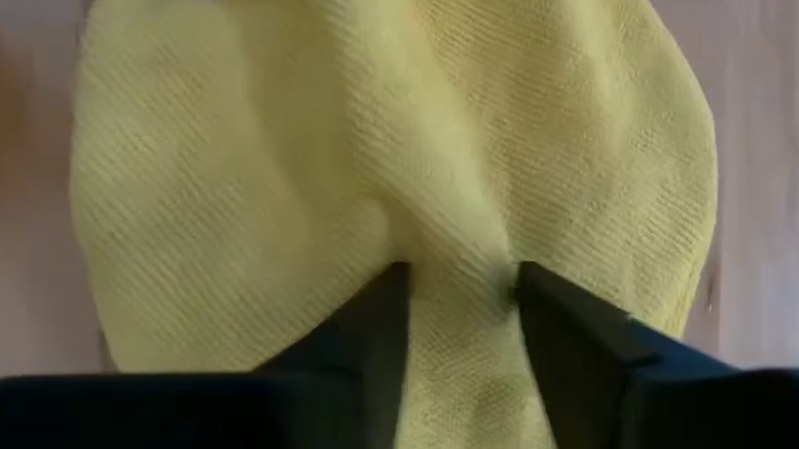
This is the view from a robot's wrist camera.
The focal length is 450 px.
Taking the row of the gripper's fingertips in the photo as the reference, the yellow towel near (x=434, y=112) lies above it.
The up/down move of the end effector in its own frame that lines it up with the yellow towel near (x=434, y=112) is 4 centimeters up.
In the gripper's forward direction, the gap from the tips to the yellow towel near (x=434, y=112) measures 1 centimeter.
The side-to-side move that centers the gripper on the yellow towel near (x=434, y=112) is 1 centimeter left.
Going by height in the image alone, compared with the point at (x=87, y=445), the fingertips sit higher.
